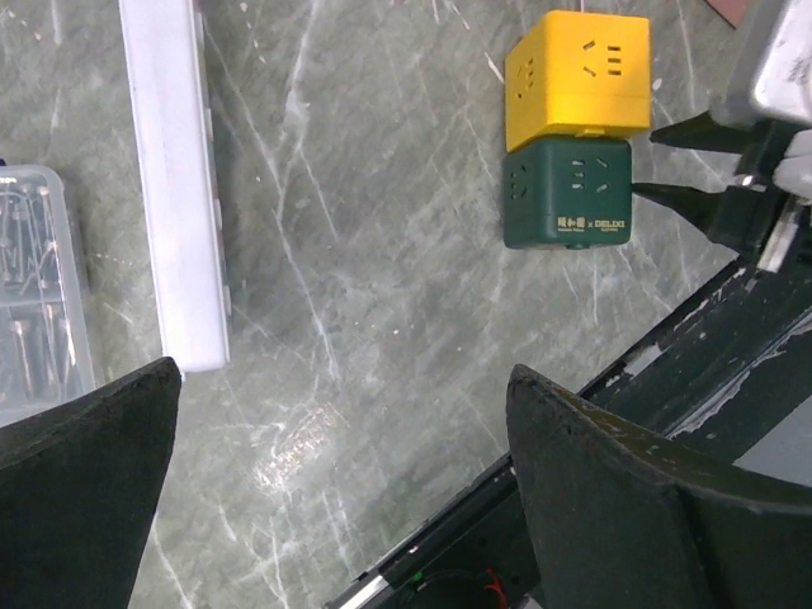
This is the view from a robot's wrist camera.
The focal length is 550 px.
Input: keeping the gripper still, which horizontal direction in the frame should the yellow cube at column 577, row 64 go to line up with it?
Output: left
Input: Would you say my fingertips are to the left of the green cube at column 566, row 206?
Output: Yes.
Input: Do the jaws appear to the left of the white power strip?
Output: No.
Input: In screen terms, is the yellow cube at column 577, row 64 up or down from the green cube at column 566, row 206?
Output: up
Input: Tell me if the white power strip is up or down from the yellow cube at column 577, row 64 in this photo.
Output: down
